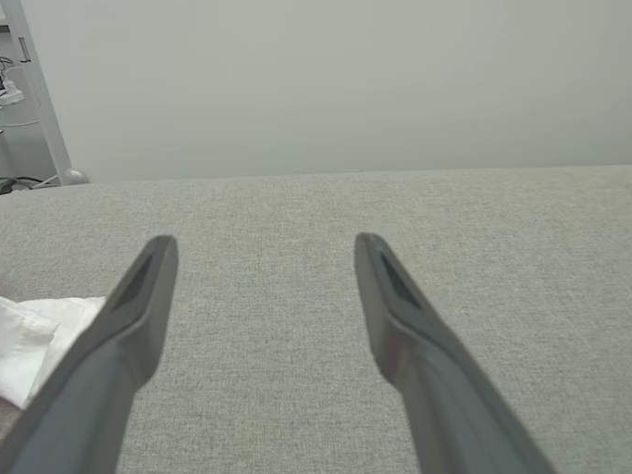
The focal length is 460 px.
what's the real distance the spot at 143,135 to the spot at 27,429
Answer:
67.0 cm
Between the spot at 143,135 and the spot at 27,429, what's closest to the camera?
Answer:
the spot at 27,429
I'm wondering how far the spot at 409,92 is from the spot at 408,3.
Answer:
11.7 cm
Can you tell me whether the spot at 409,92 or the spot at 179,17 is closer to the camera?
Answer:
the spot at 179,17
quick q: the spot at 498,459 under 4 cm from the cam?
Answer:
no
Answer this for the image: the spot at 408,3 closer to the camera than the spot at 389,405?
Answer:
no
